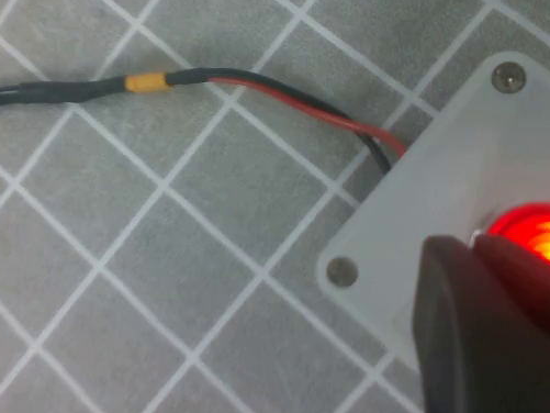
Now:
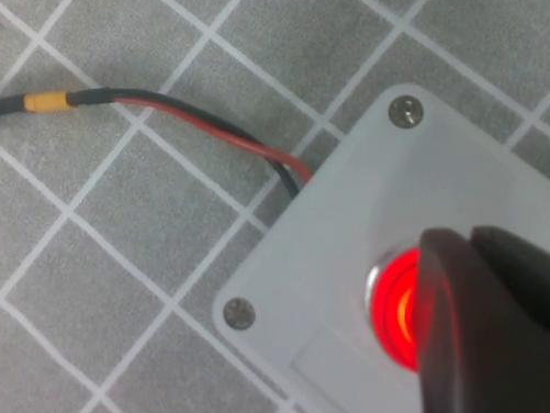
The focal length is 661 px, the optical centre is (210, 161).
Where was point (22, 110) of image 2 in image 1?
[122, 90]
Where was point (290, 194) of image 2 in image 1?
[380, 167]
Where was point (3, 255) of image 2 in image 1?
[103, 226]
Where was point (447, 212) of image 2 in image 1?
[549, 171]
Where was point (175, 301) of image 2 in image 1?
[265, 271]
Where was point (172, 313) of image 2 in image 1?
[263, 282]
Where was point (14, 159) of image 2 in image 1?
[114, 137]
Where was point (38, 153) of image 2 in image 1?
[136, 131]
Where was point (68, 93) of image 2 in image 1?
[166, 74]
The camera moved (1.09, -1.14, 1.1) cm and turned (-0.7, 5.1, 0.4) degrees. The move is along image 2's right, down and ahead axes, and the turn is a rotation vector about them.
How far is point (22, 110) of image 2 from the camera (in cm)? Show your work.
Same point in image 1: (122, 90)
Lens distortion: small
Corrected for the turn = (122, 90) rotated by (0.7, -5.1, -0.4) degrees = (61, 81)
Parallax in x = 61 − 22 = 39 px
Pixels from centre = 61 − 210 = -149 px
Depth = (focal length × move right − pixels from centre × move ahead) ÷ parallax = (661 × 1.09 − (-149) × 1.1) ÷ 39 = (720.49 − (-163.9)) ÷ 39 = 884.39 ÷ 39 = 22.7 cm
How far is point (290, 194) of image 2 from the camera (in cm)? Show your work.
Same point in image 1: (380, 167)
Lens distortion: small
Corrected for the turn = (380, 167) rotated by (0.7, -5.1, -0.4) degrees = (319, 158)
Parallax in y = 158 − 194 = -36 px
Pixels from centre = 158 − 161 = -3 px
Depth = (focal length × move down − pixels from centre × move ahead) ÷ parallax = (661 × (-1.14) − (-3) × 1.1) ÷ (-36) = (-753.54 − (-3.3)) ÷ (-36) = -750.24 ÷ (-36) = 20.8 cm
